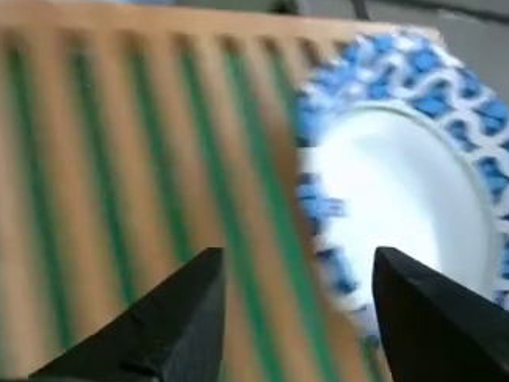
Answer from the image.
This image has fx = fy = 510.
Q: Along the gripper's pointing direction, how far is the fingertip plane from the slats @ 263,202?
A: 0.146 m
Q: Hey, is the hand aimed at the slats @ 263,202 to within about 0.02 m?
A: nope
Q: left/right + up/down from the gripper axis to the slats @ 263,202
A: 0.010 m to the left, then 0.041 m down
